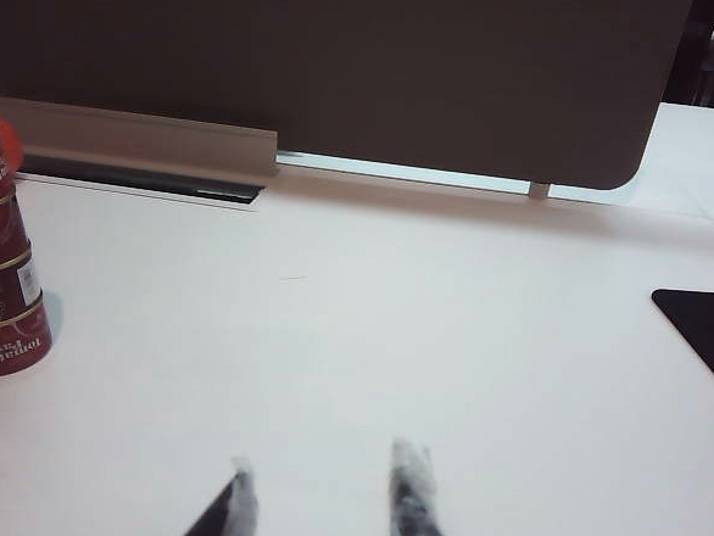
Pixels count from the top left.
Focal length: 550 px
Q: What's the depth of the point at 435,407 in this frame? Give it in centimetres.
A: Estimated at 34.2 centimetres.
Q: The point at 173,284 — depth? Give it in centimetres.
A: I'd estimate 44.7 centimetres.
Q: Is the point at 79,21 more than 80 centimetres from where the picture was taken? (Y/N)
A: N
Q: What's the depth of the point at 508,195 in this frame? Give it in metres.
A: Roughly 0.677 metres.
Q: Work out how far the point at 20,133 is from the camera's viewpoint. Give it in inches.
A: It's roughly 27.6 inches from the lens.
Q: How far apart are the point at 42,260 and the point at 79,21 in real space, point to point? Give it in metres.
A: Just about 0.347 metres.
